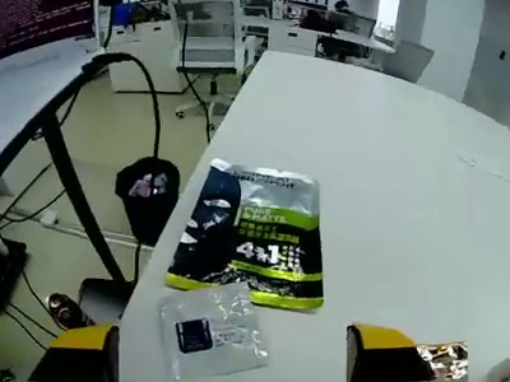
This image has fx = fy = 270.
narrower than 20 centimetres, the green-black sachet seen at (249, 236)?
Yes.

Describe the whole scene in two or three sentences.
A white table in an office-like room holds a silver, black and green packet with a smaller pale sachet beside it, and a shiny metallic item sits near the lower right. Yellow and black gripper tips show at the bottom edge. Behind and to the left are a dark bin, loose cables, an office chair and more desks.

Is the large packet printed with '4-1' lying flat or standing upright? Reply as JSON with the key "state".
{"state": "lying flat"}

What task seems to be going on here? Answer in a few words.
Handling packets on a table

